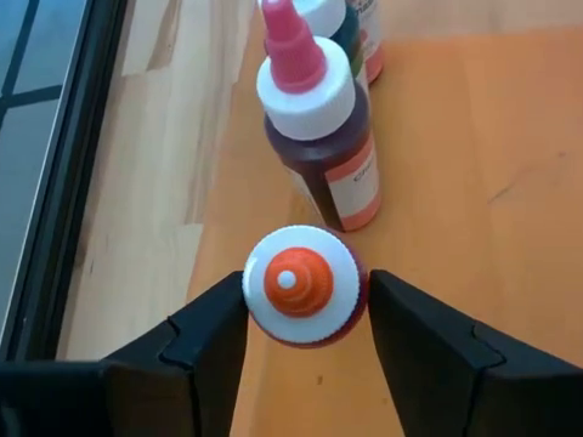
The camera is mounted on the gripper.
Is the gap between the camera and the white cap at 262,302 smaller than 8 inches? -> Yes
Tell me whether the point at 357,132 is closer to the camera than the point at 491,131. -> Yes
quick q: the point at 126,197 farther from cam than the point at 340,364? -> Yes
